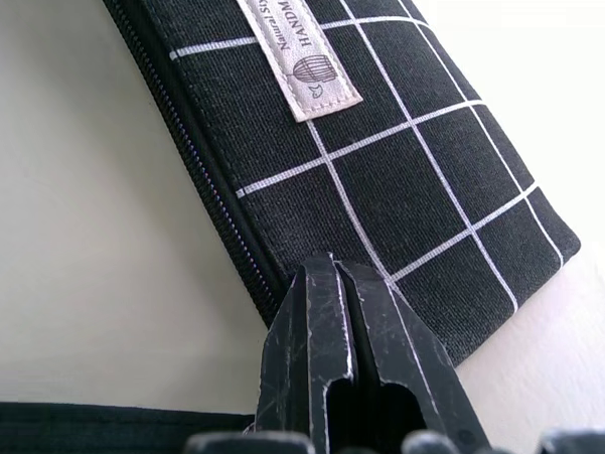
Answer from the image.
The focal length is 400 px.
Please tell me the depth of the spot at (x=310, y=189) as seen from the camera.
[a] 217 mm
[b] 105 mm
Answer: b
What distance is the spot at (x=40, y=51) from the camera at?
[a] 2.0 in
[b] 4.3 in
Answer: b
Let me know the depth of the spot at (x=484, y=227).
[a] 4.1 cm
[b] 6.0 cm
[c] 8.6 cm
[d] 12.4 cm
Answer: d
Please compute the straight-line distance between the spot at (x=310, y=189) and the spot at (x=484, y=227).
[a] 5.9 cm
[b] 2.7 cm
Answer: a
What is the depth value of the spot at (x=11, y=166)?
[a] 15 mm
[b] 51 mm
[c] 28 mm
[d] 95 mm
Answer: d
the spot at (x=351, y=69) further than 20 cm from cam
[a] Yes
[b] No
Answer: b
